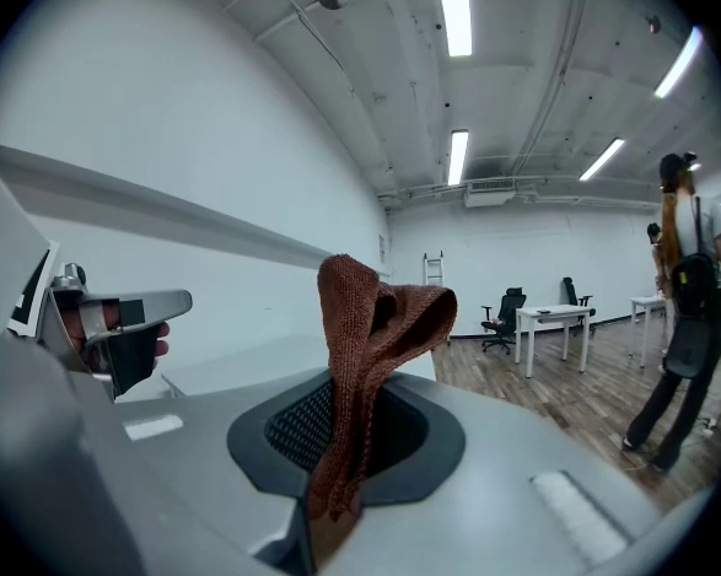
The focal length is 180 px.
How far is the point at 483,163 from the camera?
2531 mm

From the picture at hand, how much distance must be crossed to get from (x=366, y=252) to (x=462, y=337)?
260.8 centimetres

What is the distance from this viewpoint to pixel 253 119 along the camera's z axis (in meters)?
0.815

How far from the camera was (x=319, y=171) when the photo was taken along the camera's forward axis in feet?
5.061

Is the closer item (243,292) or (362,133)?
(243,292)

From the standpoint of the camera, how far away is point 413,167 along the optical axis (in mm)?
2758

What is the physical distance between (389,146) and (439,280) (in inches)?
102.46

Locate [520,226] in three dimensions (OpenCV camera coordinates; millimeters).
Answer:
(3293, -1217, 3013)

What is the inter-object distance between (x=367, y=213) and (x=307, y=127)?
1.587 m

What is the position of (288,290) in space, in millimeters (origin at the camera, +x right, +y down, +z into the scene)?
(-547, 22, 1345)

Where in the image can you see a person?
[671, 413]

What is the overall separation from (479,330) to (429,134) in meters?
3.547

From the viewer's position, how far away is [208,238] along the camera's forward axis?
778mm

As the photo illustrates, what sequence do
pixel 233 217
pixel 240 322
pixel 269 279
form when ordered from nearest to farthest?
pixel 233 217
pixel 240 322
pixel 269 279

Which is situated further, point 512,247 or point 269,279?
point 512,247

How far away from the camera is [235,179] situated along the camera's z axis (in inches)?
30.29

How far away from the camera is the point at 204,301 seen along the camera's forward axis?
755 millimetres

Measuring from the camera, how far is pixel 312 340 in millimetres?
1227
